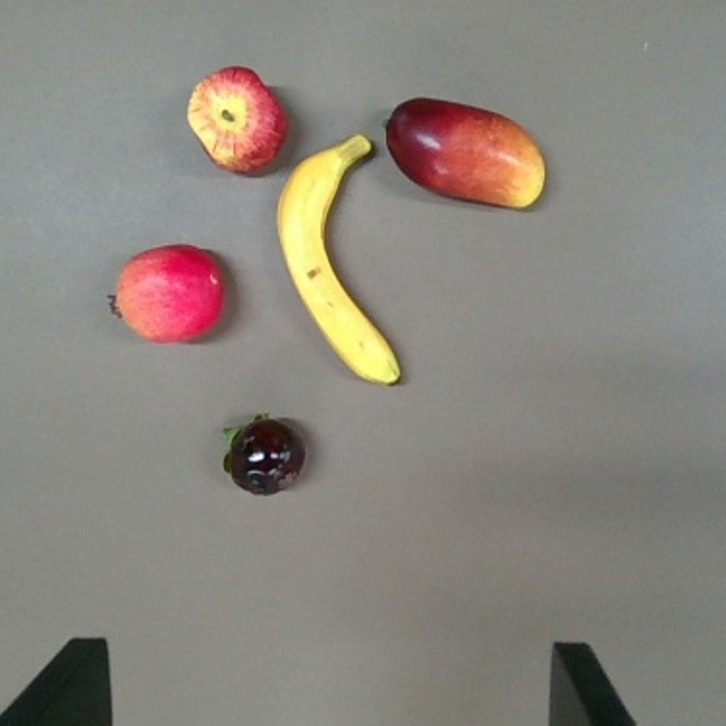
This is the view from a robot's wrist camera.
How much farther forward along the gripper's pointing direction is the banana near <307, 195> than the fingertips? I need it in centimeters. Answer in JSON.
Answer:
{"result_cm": 40.8}
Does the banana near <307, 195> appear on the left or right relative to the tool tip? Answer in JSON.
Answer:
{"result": "left"}
